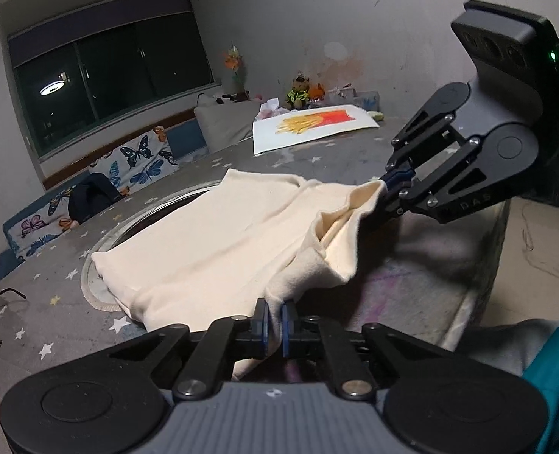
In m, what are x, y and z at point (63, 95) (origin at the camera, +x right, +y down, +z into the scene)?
(-2.005, -1.261, 1.844)

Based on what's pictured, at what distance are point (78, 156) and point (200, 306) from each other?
8.369 ft

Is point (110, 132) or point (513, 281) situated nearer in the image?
point (513, 281)

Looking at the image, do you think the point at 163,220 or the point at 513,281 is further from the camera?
the point at 513,281

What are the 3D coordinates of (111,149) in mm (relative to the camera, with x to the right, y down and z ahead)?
(-1408, -667, 2003)

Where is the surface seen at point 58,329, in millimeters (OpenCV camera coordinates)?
(-246, 112, 226)

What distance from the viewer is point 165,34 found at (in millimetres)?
2341

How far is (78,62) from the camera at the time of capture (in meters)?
1.836

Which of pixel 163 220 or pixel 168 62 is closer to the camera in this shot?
pixel 163 220

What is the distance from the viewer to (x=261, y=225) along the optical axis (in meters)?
0.275

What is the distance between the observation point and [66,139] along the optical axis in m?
1.973

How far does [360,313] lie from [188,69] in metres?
3.222

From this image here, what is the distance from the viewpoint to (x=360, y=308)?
0.589 feet

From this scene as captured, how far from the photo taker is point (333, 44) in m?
1.706

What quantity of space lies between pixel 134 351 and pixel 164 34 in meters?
3.321

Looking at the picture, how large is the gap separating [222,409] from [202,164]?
0.674 metres

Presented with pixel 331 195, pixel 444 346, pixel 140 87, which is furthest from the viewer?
pixel 140 87

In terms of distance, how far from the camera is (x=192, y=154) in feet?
6.712

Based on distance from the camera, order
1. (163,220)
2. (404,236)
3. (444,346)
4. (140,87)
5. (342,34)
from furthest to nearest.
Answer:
(140,87) → (342,34) → (163,220) → (404,236) → (444,346)

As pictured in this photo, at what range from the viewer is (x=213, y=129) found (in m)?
1.992

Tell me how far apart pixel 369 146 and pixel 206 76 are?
2.957 metres

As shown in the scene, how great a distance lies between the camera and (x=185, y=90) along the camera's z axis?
2657mm

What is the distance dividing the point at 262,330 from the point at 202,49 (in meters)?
3.404
